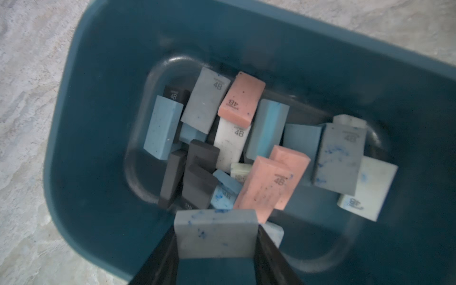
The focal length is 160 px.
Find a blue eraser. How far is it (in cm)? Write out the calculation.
Pixel: (167, 111)
Edges: (155, 156), (170, 99)
Span in the image = sqrt((170 - 155)**2 + (156 - 99)**2) = 59 px
True span ~ 4.5 cm
Distance = focal length * true span / span in the image = 160 * 4.5 / 59 = 12.2 cm
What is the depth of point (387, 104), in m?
0.109
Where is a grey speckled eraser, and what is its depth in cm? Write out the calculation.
Pixel: (214, 234)
Edges: (176, 234), (257, 233)
Span in the image = sqrt((257 - 176)**2 + (234 - 233)**2) = 81 px
True span ~ 4.2 cm
Distance = focal length * true span / span in the image = 160 * 4.2 / 81 = 8.3 cm
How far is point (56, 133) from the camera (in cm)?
9.9
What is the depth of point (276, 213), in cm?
15.1
